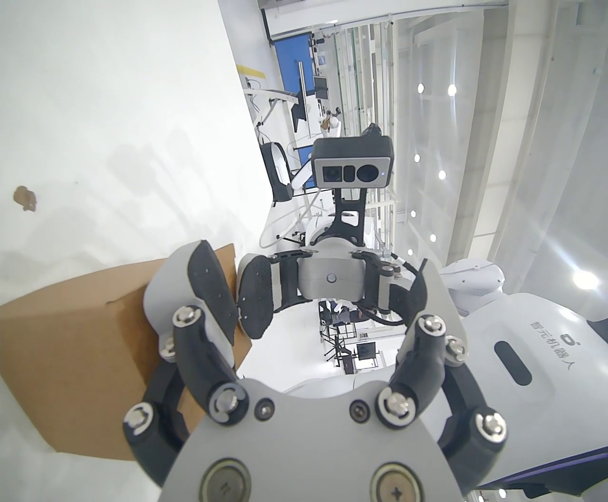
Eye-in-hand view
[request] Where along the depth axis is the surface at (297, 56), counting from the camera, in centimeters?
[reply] Estimated at 424.8 centimeters.
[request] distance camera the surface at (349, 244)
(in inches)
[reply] Somewhere near 9.1 inches.
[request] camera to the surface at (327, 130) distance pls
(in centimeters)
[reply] That's 236.8 centimeters.
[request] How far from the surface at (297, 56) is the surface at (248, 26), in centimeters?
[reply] Roughly 134.4 centimeters.
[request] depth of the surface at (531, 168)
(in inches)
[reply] Maybe 155.0 inches.
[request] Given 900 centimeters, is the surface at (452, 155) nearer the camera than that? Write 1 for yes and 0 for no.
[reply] 1
